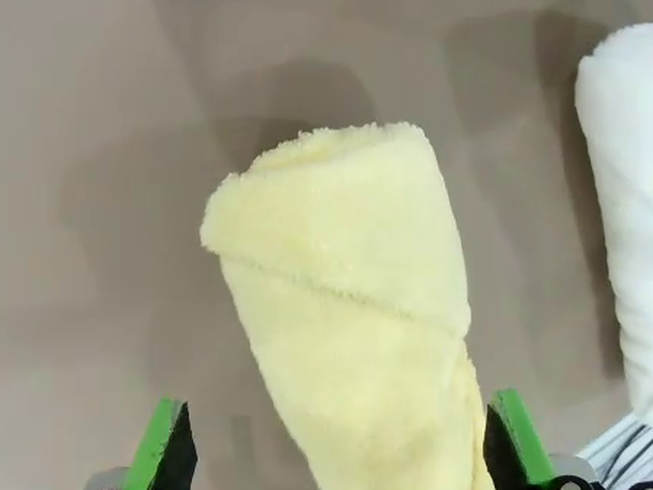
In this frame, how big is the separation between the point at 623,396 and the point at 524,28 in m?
0.234

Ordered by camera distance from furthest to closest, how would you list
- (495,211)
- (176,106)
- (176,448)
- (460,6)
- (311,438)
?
(495,211)
(460,6)
(176,106)
(311,438)
(176,448)

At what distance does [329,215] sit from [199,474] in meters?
0.155

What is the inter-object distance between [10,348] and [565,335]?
277mm

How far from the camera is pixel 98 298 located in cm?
20.2

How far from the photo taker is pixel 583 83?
0.690 ft

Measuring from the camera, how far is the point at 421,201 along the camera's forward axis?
157mm

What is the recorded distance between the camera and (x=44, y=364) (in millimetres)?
201

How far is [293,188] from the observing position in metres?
0.147

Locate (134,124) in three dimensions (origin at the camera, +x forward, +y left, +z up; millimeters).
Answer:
(194, 75, 48)

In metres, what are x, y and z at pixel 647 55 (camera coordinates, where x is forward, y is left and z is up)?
(0.185, -0.136, 0.081)

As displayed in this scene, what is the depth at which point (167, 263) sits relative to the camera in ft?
0.681

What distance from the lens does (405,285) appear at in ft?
0.512

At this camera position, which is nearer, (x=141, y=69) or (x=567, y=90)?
(x=141, y=69)

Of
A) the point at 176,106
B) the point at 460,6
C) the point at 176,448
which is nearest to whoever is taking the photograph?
the point at 176,448

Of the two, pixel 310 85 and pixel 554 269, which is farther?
pixel 554 269

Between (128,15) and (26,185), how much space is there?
0.078 metres

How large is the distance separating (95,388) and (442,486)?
14.9cm

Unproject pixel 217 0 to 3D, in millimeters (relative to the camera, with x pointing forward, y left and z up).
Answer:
(192, 43, 97)

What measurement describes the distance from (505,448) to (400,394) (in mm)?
52

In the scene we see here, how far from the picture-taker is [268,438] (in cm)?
23.4

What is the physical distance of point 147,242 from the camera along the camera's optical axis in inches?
8.02

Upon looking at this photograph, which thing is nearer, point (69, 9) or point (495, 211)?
point (69, 9)
